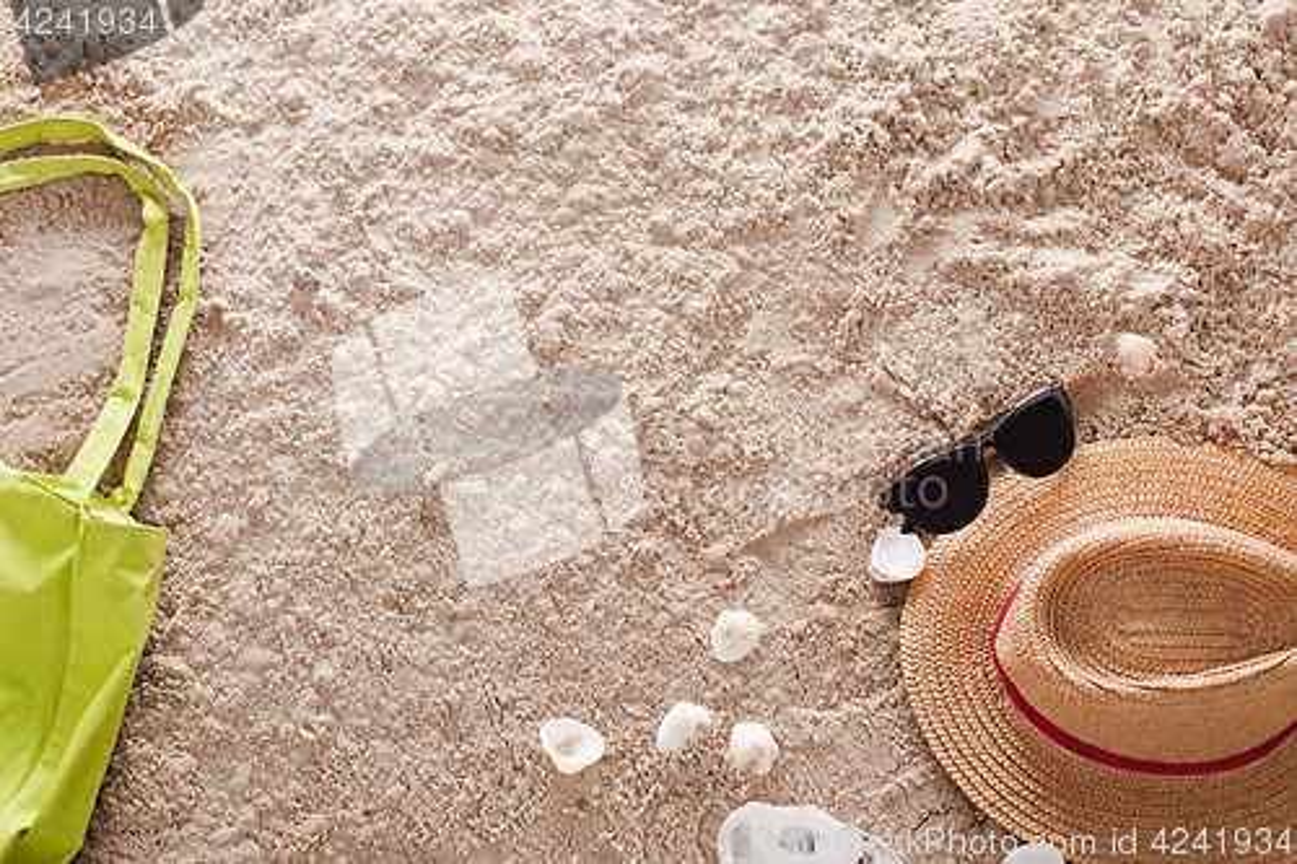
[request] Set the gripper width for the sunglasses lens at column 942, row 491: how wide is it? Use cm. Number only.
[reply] 5.0
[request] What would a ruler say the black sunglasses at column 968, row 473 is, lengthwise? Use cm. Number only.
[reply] 13.6
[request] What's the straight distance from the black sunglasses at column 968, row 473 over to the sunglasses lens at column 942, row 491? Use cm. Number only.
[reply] 2.1
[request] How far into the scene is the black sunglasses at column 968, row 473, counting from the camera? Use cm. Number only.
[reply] 72.8
